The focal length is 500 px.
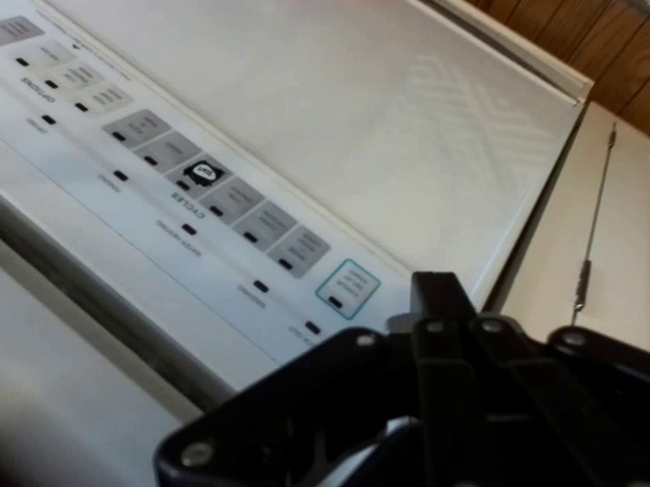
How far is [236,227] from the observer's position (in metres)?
0.202

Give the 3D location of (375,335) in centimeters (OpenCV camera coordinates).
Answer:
(1.2, 2.3, 12.1)

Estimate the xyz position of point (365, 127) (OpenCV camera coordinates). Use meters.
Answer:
(0.026, -0.074, 0.317)

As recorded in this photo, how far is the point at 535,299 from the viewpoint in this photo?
283 mm

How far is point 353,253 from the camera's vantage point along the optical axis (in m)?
0.213

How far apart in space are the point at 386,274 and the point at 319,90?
16.5 centimetres

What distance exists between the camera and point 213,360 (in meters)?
0.165

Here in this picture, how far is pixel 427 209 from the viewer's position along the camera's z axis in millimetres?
277

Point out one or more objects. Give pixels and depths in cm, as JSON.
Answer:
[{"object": "control strip", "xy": [156, 206], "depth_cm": 19.7}, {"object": "dishwasher", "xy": [315, 135], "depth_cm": 28.2}, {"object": "blue-outlined button", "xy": [350, 290], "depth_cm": 20.0}, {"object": "grey buttons", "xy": [266, 226], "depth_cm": 20.7}]

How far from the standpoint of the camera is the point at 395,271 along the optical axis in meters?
0.216

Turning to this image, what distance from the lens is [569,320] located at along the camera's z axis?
28.2 cm

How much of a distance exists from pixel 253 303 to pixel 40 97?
5.14 inches

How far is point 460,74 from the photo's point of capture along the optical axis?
1.588 ft

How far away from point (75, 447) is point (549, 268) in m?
0.282

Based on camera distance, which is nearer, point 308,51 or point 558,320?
point 558,320

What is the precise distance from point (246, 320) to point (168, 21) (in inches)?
8.78

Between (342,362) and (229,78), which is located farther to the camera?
(229,78)

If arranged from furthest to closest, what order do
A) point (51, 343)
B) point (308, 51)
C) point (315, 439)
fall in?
point (308, 51)
point (51, 343)
point (315, 439)
